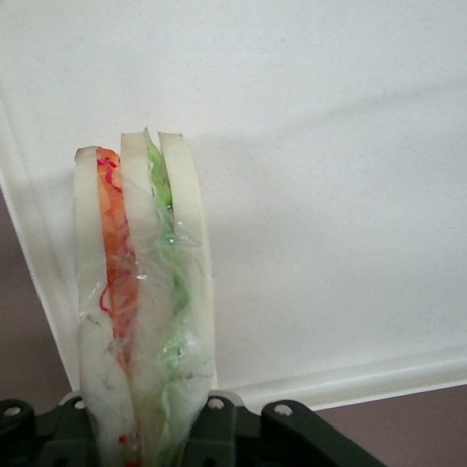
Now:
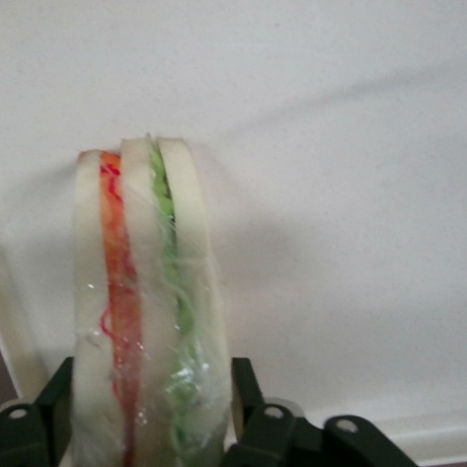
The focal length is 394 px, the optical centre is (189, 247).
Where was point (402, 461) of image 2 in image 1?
on the gripper
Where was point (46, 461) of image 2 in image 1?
on the gripper
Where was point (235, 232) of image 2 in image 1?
[249, 211]
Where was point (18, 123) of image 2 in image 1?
[63, 120]
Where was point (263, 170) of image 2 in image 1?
[272, 159]
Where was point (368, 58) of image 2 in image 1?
[356, 66]
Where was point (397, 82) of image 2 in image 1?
[379, 86]
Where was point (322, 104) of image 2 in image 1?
[320, 104]
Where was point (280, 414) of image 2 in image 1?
on the gripper
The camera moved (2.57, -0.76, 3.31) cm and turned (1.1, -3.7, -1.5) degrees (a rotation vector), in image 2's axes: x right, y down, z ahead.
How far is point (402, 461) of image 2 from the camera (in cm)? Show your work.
In image 1: it moves with the camera, so can't triangulate
Estimated depth ≈ 9.2 cm
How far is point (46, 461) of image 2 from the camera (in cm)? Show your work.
In image 1: it moves with the camera, so can't triangulate
Estimated depth ≈ 8.8 cm
